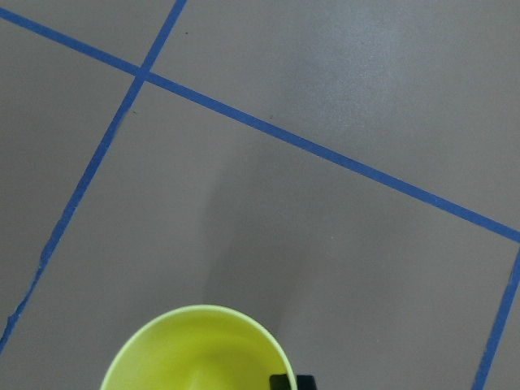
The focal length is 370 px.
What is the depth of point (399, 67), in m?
0.375
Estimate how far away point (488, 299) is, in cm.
34.7
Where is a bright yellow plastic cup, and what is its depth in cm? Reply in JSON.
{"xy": [201, 347], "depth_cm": 20.9}
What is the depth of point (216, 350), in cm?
21.3
